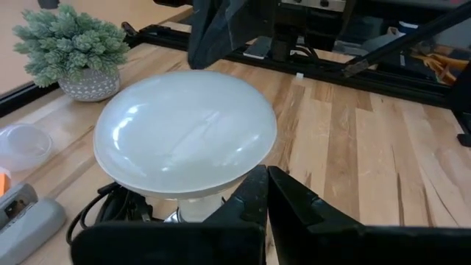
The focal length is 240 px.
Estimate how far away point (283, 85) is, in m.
0.50
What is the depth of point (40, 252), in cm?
22.6
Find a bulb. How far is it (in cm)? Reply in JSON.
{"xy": [185, 132], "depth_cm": 11.3}
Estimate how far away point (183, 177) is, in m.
0.10
